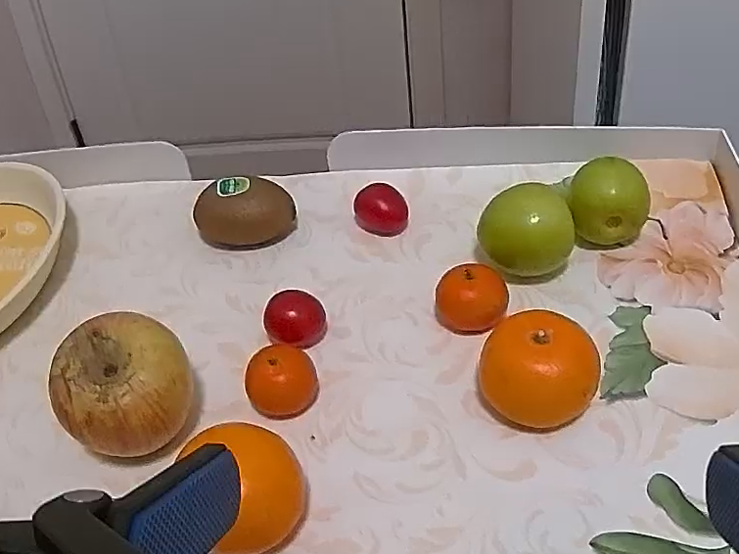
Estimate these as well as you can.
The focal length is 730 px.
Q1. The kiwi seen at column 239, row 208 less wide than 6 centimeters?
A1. Yes.

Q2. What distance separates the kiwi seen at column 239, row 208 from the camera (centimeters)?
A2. 42.2

